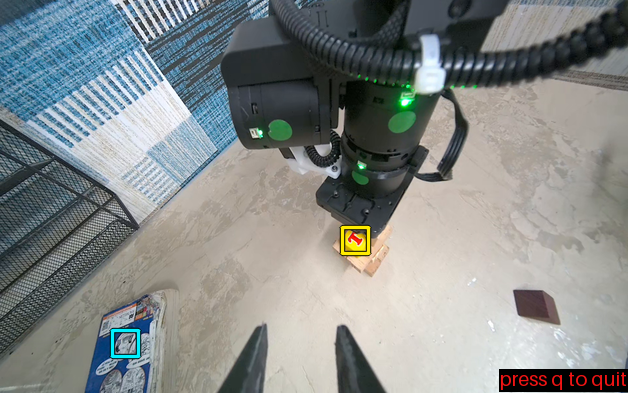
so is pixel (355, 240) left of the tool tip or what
No.

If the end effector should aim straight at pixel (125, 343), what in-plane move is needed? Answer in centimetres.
27.2 left, then 26.6 down

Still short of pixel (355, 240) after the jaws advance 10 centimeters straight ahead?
Yes.

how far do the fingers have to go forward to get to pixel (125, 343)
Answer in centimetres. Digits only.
14.8

